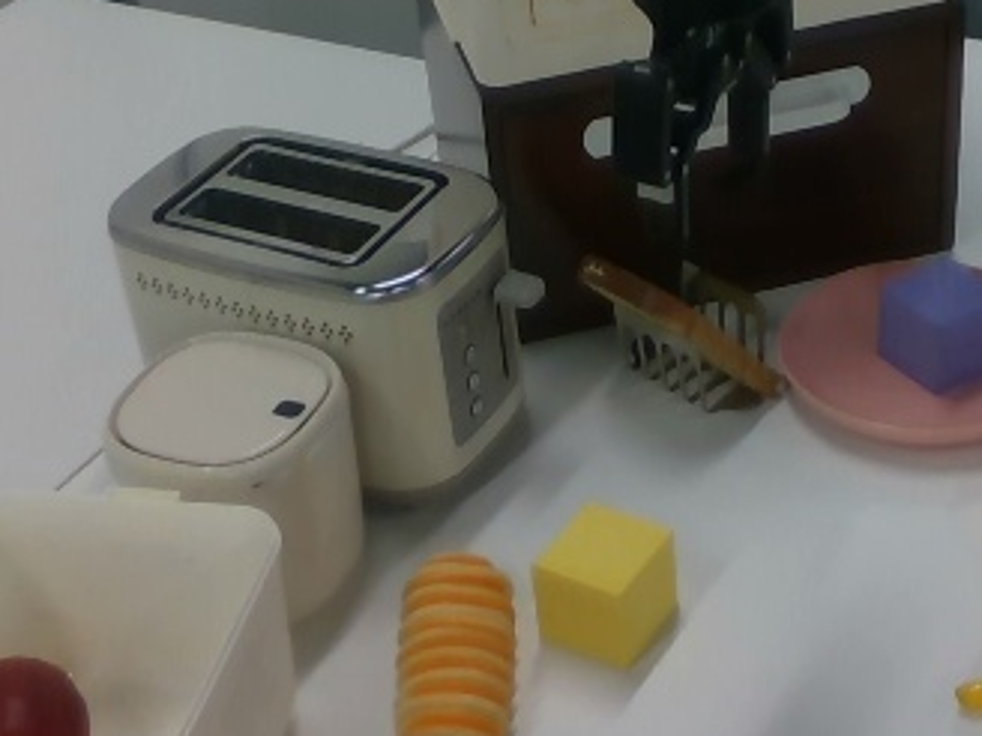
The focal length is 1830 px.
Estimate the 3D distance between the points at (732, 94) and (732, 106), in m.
0.007
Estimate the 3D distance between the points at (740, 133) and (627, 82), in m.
0.143
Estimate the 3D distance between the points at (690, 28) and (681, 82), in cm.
3.5
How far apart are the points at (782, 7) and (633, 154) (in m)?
0.131
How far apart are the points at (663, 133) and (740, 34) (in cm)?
7.8
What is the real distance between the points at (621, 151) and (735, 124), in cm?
12.6
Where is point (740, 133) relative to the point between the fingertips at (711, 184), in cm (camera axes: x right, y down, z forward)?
1.9, -2.8, 2.9
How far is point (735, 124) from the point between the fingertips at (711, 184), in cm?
4.5
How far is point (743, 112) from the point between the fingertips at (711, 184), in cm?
4.8
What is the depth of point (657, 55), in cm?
86.7
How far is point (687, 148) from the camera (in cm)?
88.7
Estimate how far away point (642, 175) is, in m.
0.874
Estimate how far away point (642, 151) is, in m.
0.887
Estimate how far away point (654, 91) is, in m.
0.850
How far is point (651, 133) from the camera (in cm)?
86.1
